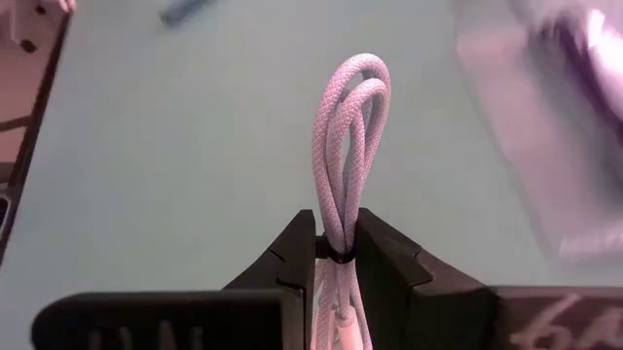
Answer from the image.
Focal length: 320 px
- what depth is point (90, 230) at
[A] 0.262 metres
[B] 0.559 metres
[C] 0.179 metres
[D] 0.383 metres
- [A] 0.262 metres
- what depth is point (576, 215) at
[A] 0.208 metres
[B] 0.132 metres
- [A] 0.208 metres
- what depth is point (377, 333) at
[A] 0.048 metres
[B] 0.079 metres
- [B] 0.079 metres
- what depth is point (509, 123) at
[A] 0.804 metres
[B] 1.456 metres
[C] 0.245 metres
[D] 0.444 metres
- [C] 0.245 metres
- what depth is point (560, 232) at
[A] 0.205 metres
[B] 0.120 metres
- [A] 0.205 metres
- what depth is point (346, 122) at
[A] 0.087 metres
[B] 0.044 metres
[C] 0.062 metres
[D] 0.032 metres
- [A] 0.087 metres
